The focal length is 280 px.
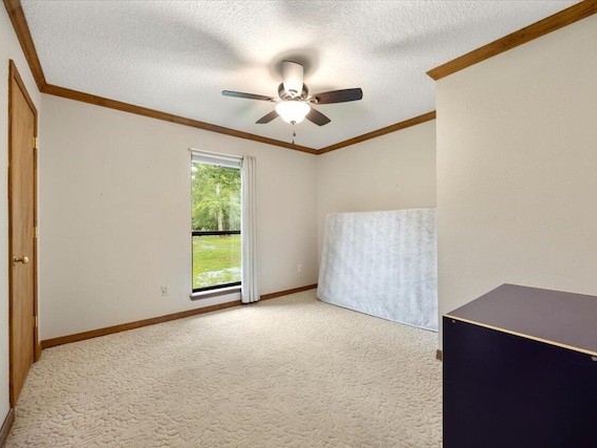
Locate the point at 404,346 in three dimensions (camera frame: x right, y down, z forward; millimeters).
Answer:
(997, 1153, 2595)

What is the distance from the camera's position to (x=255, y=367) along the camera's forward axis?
2270 mm

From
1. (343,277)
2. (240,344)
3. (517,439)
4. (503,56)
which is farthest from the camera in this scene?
(343,277)

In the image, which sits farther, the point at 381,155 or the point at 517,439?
the point at 381,155

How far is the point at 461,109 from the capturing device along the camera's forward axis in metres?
2.27

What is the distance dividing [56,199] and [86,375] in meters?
1.66

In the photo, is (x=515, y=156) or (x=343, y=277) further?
(x=343, y=277)

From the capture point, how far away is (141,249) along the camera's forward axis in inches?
127

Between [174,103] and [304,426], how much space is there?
324cm

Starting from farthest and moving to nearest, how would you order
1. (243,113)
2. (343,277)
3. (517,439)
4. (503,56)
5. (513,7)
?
(343,277) → (243,113) → (503,56) → (513,7) → (517,439)

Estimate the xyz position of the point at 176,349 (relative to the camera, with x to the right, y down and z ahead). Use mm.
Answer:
(-1125, 1165, 2601)

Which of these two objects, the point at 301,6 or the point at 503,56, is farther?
the point at 503,56

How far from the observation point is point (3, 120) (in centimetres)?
163

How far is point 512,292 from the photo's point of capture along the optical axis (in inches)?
58.1

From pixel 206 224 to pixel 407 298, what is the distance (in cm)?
275

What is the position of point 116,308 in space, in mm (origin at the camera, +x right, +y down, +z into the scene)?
(-1949, 914, 3034)

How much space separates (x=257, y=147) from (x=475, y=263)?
3252 millimetres

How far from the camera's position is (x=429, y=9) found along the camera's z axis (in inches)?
68.8

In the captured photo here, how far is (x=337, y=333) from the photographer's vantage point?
2959 millimetres

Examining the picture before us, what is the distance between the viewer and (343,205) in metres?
4.63

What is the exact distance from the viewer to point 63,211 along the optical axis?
109 inches

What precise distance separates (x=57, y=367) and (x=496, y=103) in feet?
13.2

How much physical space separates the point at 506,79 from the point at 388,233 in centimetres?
195
